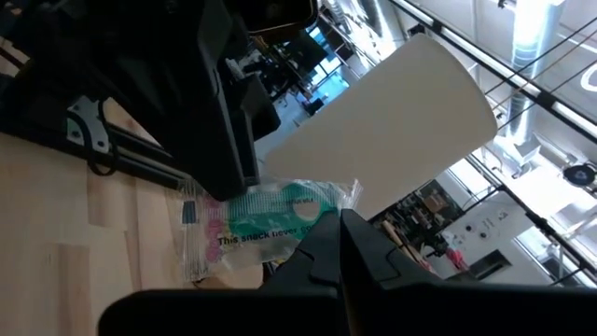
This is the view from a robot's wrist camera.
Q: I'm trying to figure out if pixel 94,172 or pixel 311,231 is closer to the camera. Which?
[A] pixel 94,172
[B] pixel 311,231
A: B
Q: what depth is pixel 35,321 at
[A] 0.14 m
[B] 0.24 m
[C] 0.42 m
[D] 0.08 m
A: B
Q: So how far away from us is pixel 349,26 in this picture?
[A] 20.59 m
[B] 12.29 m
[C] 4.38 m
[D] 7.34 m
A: C
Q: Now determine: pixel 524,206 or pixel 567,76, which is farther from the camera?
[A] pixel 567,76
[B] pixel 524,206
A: B
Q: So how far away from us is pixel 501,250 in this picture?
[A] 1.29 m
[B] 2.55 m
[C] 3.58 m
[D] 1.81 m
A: C
